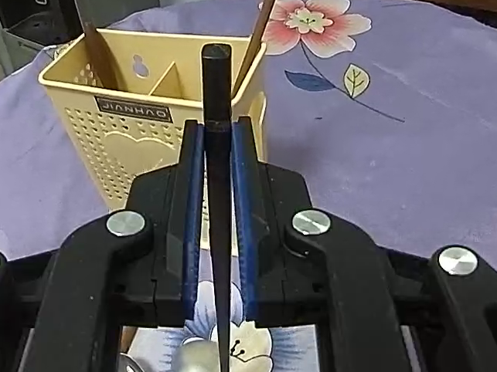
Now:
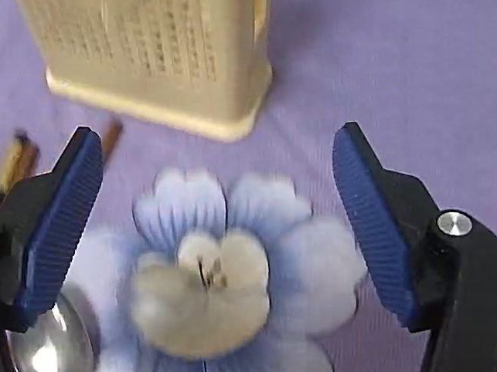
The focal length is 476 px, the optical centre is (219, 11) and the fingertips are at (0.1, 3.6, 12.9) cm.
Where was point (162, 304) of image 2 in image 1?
[201, 367]
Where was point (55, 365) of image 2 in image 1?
out of view
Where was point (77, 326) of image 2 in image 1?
out of view
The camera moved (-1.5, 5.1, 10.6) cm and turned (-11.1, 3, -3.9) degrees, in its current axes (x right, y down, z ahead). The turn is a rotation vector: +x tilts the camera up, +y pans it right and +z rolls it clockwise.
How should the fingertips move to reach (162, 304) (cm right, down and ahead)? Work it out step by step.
In image 1: (201, 367)
Lens distortion: too large to triangulate
Estimated depth ≈ 17.7 cm
Right of the camera ≈ -2.5 cm
Down from the camera ≈ 12.7 cm
Offset = (right, down, depth) − fingertips = (-2.5, 12.7, 17.7) − (0.1, 3.6, 12.9) = (-2.6, 9.1, 4.8) cm
Between the fingers? no
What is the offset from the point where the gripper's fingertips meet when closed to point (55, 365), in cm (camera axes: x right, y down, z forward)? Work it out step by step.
In image 1: out of view, so can't triangulate
Estimated depth ≈ 14.6 cm
Right of the camera ≈ -6.7 cm
Down from the camera ≈ 14.6 cm
Offset = (right, down, depth) − fingertips = (-6.7, 14.6, 14.6) − (0.1, 3.6, 12.9) = (-6.8, 11.0, 1.7) cm
Between the fingers? no
